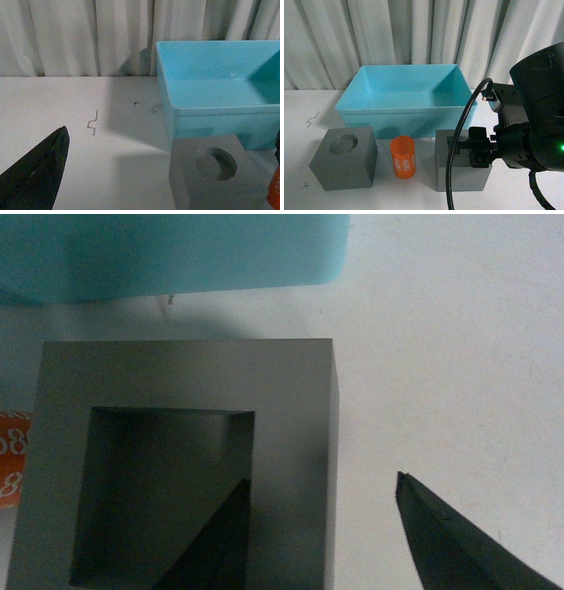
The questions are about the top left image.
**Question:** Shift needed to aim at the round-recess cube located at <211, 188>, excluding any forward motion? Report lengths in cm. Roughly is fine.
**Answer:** 7 cm to the right; 18 cm down

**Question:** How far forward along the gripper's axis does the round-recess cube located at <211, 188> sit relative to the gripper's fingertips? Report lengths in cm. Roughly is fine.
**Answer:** 10 cm

